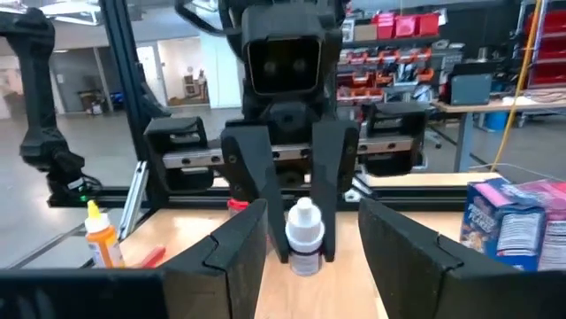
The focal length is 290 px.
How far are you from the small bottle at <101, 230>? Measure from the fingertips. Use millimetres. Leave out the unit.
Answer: 383
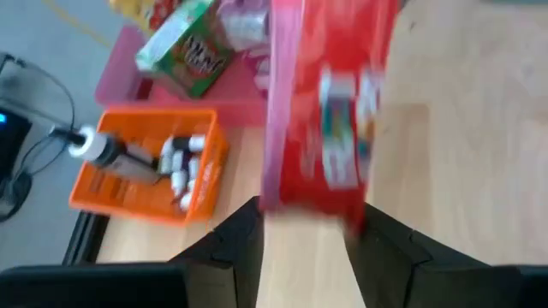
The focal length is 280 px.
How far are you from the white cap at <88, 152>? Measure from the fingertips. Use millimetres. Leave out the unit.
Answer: 233
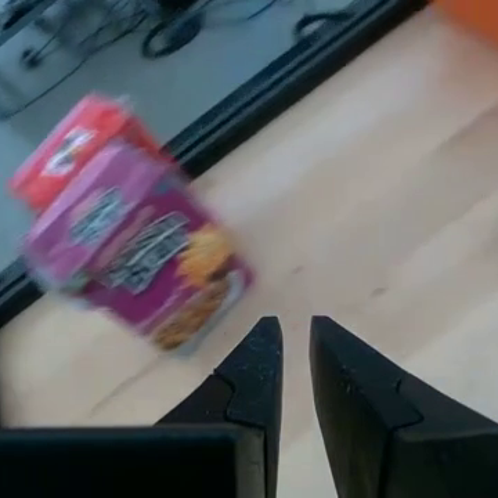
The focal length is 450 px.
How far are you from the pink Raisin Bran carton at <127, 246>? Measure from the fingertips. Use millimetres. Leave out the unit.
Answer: 120
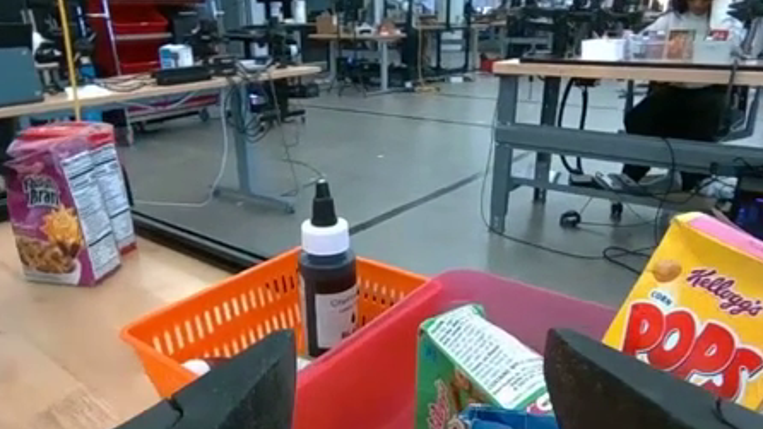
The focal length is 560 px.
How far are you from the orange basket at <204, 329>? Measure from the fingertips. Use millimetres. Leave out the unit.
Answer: 247
